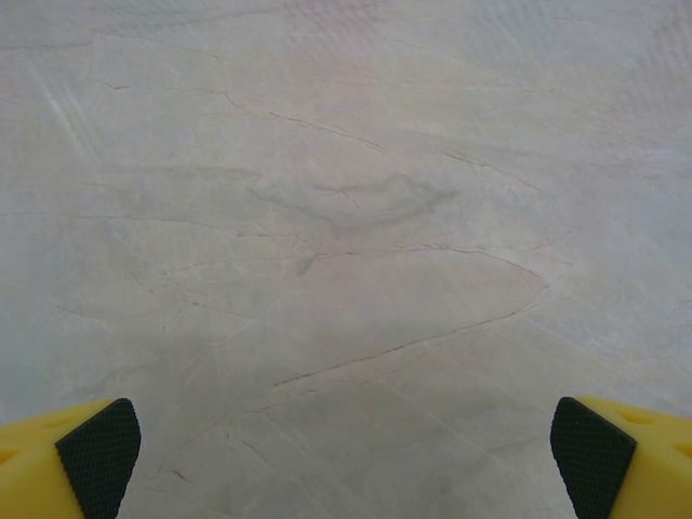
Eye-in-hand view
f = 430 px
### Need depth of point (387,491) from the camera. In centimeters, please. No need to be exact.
13 centimeters.

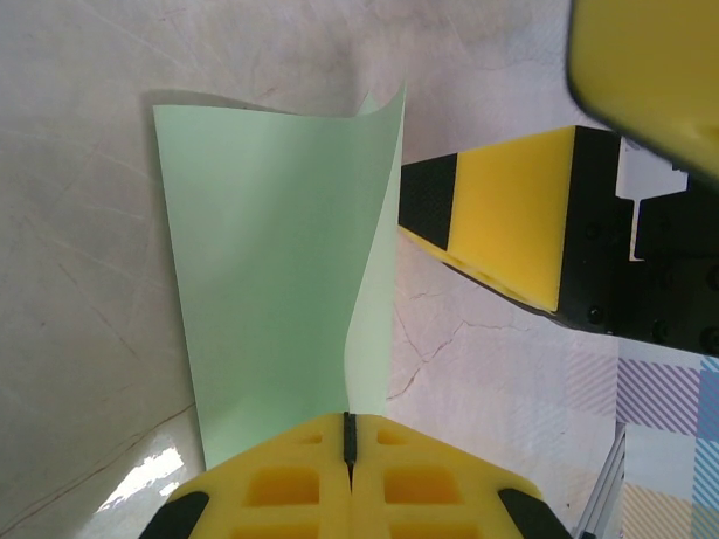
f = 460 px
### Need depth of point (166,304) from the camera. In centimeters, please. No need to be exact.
9 centimeters.

